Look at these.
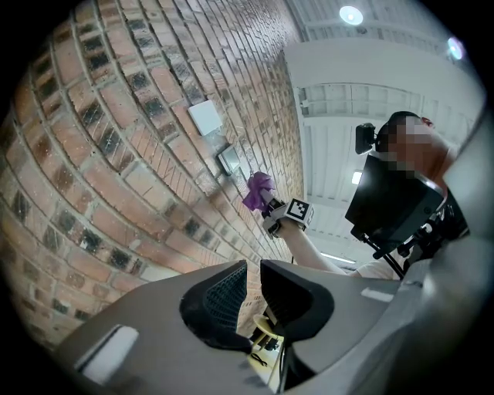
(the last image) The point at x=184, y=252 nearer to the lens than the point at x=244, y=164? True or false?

True.

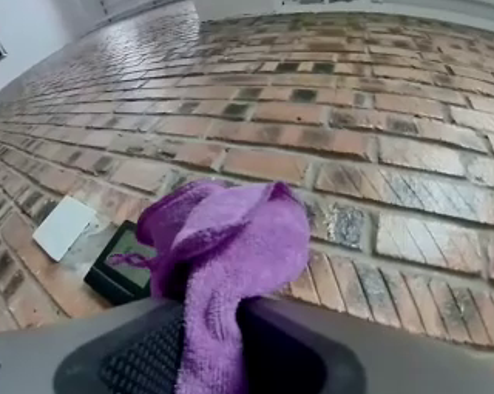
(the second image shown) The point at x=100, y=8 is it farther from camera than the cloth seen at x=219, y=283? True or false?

True.

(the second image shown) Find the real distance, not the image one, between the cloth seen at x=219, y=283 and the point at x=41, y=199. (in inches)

Around 17.7 in, point to point.

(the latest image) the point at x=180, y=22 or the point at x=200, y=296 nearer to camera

It's the point at x=200, y=296.

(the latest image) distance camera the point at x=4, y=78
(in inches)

Around 115.7 in.

